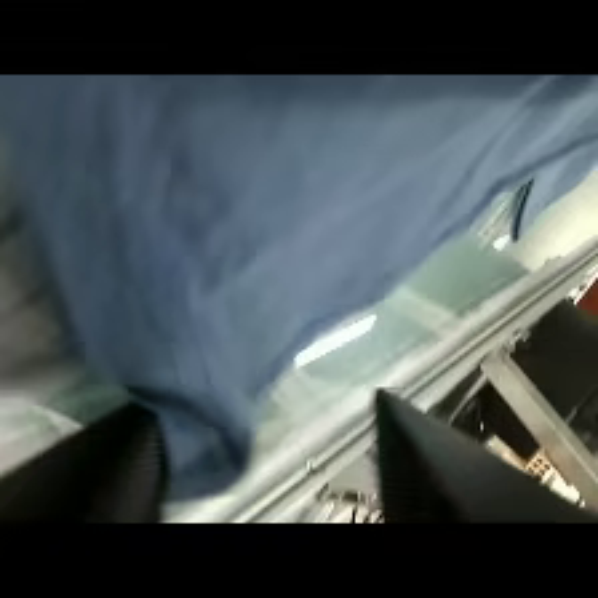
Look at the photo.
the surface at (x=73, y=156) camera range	10.2 cm
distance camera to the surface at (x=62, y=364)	13.6 cm
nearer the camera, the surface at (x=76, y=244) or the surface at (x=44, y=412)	The surface at (x=76, y=244)
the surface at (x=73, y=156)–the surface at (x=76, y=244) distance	1.9 cm
